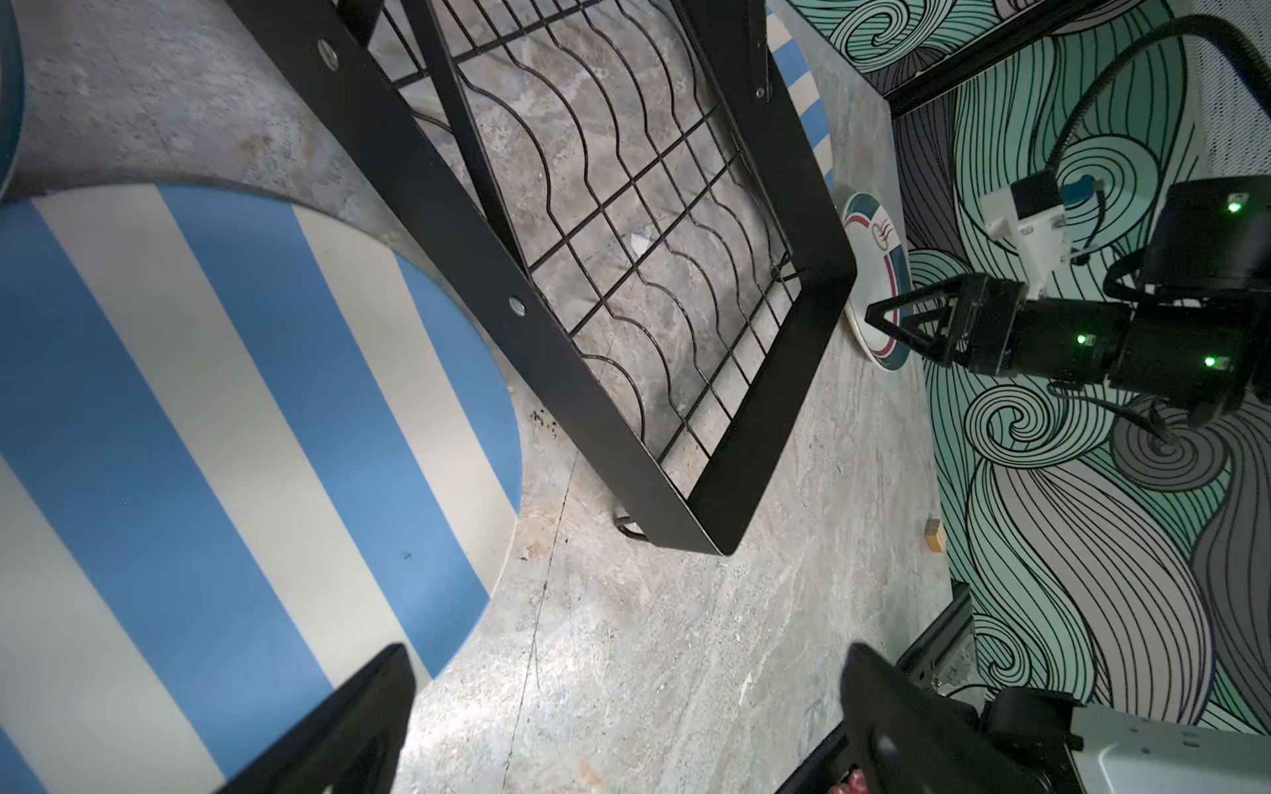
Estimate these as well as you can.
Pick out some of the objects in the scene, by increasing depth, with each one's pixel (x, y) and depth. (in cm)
- blue white striped placemat: [251, 452]; 16.5 cm
- black metal dish rack: [623, 195]; 29.4 cm
- blue white striped placemat: [797, 77]; 47.3 cm
- small wooden block: [935, 533]; 59.1 cm

